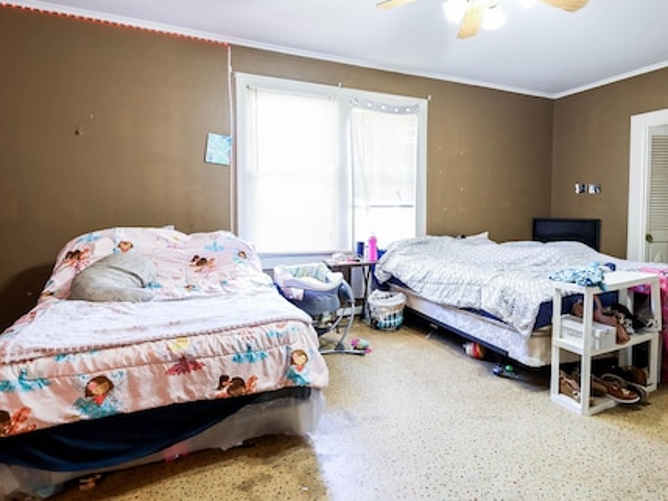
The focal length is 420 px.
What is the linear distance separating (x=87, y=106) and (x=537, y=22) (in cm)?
340

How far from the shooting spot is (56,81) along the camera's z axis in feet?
10.4

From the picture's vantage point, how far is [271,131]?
3725 mm

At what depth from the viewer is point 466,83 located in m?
4.39

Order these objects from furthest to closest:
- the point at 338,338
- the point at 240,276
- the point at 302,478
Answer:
the point at 338,338
the point at 240,276
the point at 302,478

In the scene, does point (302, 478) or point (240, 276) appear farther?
point (240, 276)

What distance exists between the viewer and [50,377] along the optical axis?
1665mm

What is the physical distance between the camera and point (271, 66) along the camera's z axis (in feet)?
12.0

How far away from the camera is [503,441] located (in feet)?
6.59

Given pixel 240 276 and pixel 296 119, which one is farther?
pixel 296 119

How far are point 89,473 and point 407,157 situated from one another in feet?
11.4

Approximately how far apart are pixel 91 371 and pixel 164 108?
94.5 inches

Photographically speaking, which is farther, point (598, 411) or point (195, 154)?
point (195, 154)

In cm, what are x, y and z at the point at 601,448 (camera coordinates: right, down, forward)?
(125, 92, 191)

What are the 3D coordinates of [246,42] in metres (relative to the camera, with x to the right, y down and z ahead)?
(-0.73, -1.78, 3.56)

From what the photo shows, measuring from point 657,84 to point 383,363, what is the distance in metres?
3.72

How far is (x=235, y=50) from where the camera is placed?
356 cm

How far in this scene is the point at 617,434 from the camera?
2015 millimetres

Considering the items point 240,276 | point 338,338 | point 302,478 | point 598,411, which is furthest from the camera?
point 338,338

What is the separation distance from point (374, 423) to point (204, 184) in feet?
7.85

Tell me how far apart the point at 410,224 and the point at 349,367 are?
73.6 inches

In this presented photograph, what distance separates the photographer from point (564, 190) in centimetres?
480

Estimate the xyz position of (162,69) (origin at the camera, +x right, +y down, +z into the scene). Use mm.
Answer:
(-1350, -1457, 3393)
